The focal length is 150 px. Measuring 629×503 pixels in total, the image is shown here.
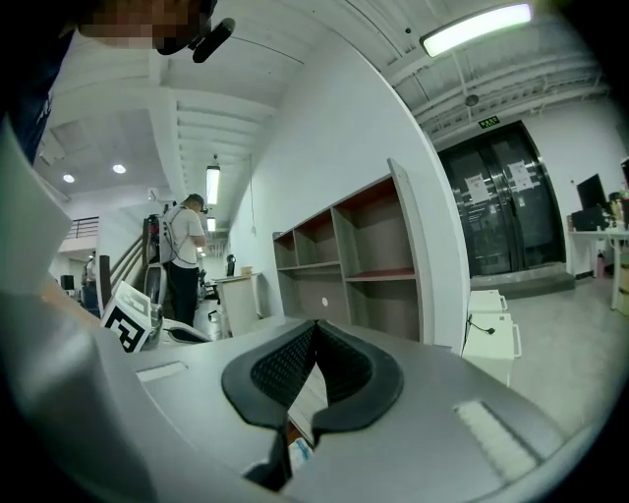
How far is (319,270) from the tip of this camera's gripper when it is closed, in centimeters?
70.4

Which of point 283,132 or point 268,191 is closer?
point 283,132

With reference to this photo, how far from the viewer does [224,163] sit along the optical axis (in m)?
1.99

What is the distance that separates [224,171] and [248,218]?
108.3 cm

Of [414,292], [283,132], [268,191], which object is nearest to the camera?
[414,292]

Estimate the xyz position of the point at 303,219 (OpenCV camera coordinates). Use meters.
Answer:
(-0.095, -0.179, 0.911)

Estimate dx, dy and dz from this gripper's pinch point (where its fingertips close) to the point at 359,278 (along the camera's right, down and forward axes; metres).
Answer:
(0.139, 0.045, 0.358)

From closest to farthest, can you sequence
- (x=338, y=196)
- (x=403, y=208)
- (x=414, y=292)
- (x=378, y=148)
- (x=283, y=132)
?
(x=403, y=208)
(x=414, y=292)
(x=378, y=148)
(x=338, y=196)
(x=283, y=132)

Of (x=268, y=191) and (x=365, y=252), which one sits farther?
(x=268, y=191)

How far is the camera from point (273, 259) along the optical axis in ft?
4.37

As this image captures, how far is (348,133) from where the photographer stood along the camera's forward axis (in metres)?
0.58

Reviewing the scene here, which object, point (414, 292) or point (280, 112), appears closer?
point (414, 292)

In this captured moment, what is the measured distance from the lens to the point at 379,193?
0.46 meters

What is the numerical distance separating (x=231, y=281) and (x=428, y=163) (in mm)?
1456

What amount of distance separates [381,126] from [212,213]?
4.44m

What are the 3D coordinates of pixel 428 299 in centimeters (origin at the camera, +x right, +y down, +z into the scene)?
(29.7, 13.9, 33.7)

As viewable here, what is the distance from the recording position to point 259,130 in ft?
5.17

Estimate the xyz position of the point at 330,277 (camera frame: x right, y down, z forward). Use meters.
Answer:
(0.062, 0.150, 0.745)

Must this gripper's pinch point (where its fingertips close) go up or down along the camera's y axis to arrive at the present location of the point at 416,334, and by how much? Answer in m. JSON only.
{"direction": "down", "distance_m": 0.244}

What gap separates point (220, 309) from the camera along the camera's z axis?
130.9 centimetres

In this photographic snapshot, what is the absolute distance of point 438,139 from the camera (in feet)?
5.53

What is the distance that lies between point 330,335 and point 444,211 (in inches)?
18.36

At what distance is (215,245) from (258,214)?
12.771 ft

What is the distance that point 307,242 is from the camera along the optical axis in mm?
795

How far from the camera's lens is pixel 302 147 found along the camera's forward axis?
0.88 meters

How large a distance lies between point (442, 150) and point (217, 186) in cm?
395.3

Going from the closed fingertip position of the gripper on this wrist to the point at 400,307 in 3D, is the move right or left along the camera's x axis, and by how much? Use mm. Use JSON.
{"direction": "right", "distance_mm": 297}
